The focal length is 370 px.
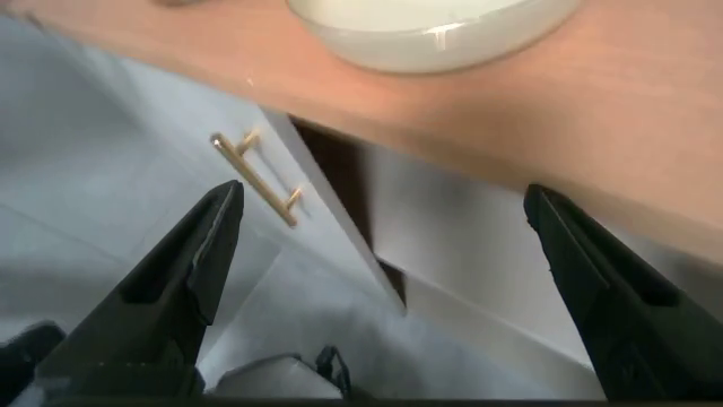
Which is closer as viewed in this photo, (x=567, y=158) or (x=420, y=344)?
(x=567, y=158)

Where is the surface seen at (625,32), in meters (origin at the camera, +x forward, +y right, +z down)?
(0.155, 0.111, -0.071)

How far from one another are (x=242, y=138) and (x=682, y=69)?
305mm

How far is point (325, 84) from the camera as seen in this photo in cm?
17.7

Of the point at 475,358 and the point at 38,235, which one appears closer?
the point at 38,235

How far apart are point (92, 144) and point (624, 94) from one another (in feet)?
2.15

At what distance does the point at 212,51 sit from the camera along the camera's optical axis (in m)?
0.22

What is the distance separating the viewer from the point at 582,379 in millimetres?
602

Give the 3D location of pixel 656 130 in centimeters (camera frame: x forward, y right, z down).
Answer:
(12.5, 10.1, -2.4)

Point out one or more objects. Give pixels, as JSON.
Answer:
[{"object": "shallow bowl", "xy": [429, 27]}]

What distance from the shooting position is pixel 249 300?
1007 millimetres

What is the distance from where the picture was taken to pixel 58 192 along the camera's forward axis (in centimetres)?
54.8

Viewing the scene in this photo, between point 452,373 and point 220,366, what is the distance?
569mm

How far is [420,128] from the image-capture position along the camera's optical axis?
5.90 inches

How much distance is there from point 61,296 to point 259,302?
453 millimetres

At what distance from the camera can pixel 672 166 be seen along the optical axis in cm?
11.7

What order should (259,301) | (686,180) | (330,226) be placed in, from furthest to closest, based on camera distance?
1. (259,301)
2. (330,226)
3. (686,180)

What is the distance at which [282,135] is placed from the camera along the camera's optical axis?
0.30 metres
